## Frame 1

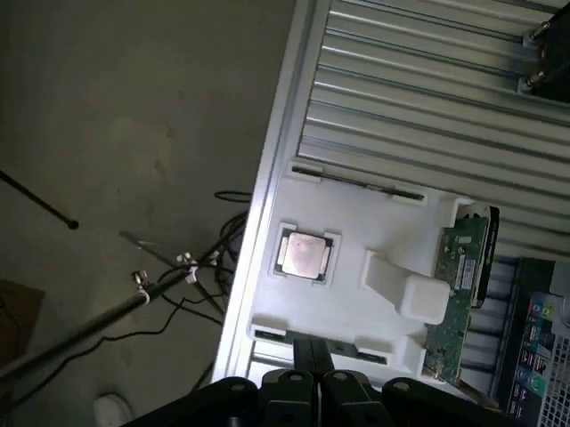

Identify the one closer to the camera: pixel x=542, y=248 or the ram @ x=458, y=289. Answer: The ram @ x=458, y=289.
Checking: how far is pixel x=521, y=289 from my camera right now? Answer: 36.2 centimeters.
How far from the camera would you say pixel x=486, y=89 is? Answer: 37.8 centimeters.
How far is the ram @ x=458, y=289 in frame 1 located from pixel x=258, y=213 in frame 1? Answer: 20.6 centimeters.
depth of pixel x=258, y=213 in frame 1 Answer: 37.5 centimeters.
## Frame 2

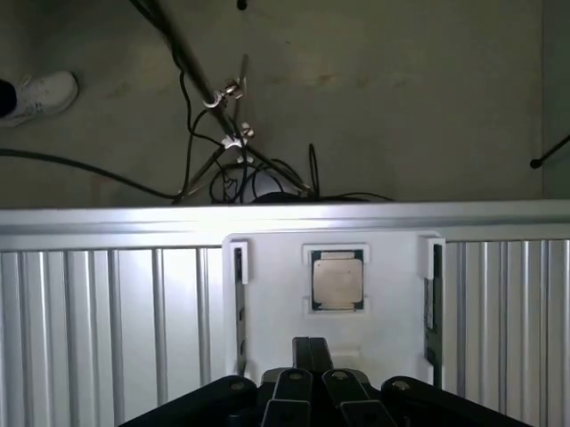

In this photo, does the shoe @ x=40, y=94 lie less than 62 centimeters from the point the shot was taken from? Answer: No.
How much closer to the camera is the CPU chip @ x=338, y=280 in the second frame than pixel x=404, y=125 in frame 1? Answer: 7.9 centimeters.
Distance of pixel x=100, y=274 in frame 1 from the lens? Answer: 122.0 centimeters.
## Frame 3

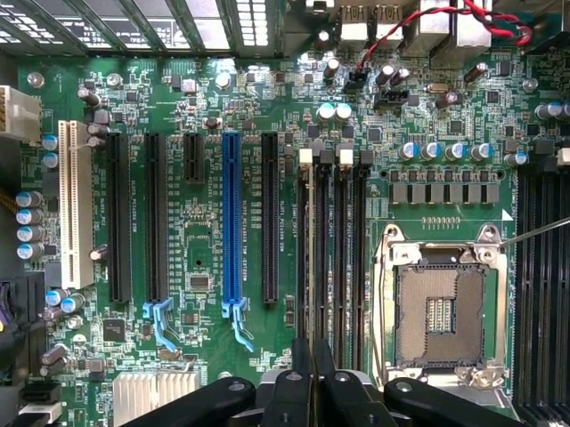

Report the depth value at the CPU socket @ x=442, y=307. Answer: 19.8 centimeters.
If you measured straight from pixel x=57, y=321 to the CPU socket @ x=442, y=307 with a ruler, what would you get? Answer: 21.6 centimeters.
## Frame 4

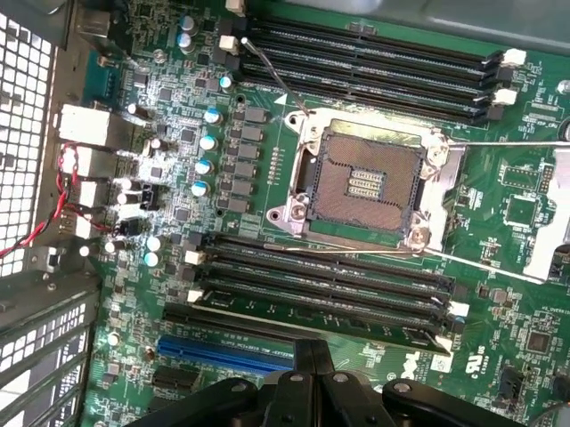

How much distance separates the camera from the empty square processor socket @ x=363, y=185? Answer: 20.4 centimeters.
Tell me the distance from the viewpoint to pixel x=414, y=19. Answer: 19.2 centimeters.
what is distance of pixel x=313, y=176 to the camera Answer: 20.4 centimeters.
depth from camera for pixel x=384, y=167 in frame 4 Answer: 20.1 centimeters.
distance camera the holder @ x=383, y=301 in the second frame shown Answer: 31.4 centimeters.
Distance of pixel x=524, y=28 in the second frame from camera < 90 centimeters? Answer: No.
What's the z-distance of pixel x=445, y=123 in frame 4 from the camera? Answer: 20.0 centimeters.
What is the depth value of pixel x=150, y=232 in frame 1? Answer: 122.2 centimeters.
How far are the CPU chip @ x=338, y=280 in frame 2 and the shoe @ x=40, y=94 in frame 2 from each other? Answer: 117.6 centimeters.
